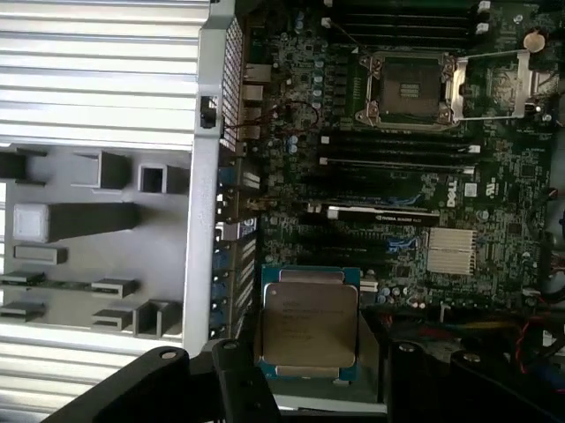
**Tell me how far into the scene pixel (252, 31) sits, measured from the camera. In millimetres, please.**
346 millimetres

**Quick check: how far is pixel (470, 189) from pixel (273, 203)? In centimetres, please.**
19.8 centimetres

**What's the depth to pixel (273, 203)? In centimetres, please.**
35.3 centimetres

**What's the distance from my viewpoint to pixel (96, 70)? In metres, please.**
0.393 metres

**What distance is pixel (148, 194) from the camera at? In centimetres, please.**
38.8 centimetres

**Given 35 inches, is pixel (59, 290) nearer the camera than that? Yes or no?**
yes

